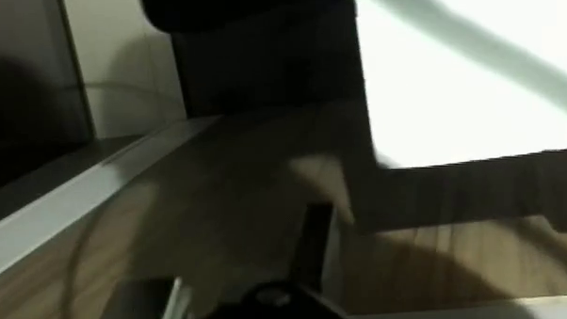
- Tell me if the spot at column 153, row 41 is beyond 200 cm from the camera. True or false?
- false
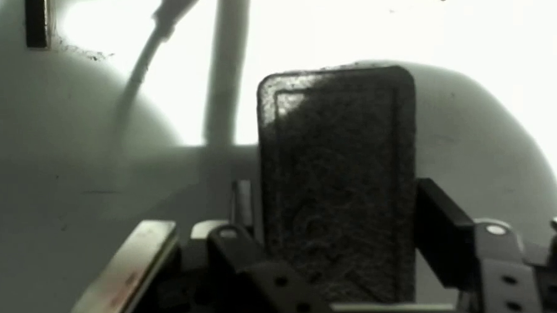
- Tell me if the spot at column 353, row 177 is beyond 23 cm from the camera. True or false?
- false
